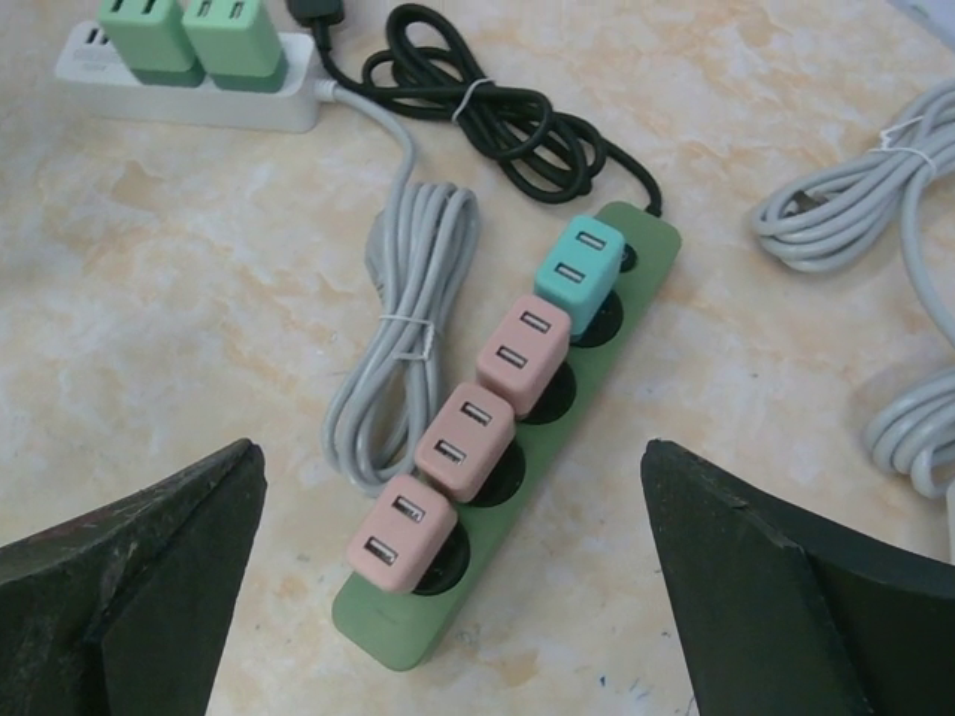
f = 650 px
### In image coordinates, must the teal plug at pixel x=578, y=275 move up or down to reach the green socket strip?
Down.

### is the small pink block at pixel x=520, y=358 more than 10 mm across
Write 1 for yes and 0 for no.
1

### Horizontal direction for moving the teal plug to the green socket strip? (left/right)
Left.

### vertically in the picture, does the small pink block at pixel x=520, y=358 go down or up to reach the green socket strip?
Down.

